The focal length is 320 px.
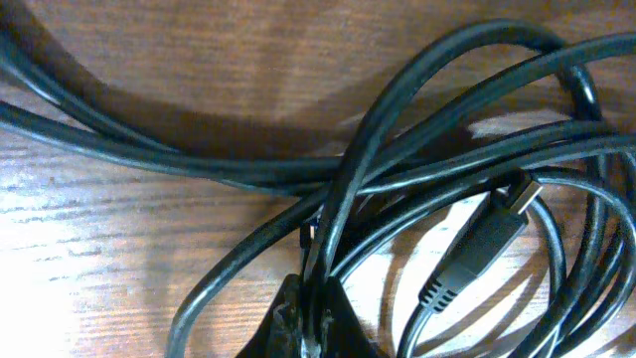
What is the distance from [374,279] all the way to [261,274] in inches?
1.62

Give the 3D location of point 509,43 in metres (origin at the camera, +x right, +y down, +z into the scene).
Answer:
(0.050, -0.036, 0.084)

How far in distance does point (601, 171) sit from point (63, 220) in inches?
6.73

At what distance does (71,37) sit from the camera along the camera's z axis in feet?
0.235

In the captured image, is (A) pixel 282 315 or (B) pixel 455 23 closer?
(A) pixel 282 315

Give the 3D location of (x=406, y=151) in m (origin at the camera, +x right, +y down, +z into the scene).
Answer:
(0.024, -0.008, 0.087)

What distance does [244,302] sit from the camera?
110mm

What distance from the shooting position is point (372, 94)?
0.091 m

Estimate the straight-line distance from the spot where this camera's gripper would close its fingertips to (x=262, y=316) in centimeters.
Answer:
3.0

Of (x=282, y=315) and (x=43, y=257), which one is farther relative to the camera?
(x=43, y=257)

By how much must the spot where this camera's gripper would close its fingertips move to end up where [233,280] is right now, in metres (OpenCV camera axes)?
(-0.027, -0.001, 0.010)

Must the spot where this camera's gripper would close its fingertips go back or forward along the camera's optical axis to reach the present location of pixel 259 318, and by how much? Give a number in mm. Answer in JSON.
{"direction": "forward", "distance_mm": 18}

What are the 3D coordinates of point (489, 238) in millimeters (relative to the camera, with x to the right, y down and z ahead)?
(52, 18, 97)

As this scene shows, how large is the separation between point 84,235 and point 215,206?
3.6 cm

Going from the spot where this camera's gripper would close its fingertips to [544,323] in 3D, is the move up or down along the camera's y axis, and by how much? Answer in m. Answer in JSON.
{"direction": "down", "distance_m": 0.028}

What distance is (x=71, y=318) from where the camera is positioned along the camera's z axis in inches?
3.85

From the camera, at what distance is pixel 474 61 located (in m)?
0.093

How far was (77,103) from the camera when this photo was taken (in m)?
0.073

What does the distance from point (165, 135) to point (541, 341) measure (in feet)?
0.549

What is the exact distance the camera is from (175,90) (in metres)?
0.080

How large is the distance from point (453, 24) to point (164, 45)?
0.249 feet

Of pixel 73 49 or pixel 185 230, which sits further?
pixel 185 230

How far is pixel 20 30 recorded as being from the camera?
6.9 cm

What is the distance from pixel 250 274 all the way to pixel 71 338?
0.059m

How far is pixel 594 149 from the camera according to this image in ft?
0.314
